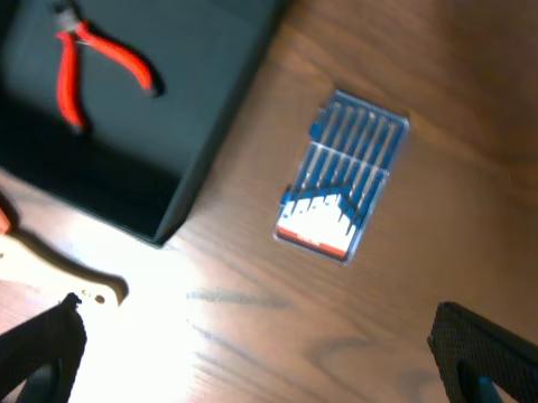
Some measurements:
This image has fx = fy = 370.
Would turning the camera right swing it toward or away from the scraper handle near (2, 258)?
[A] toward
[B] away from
B
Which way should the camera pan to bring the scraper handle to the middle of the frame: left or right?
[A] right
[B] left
B
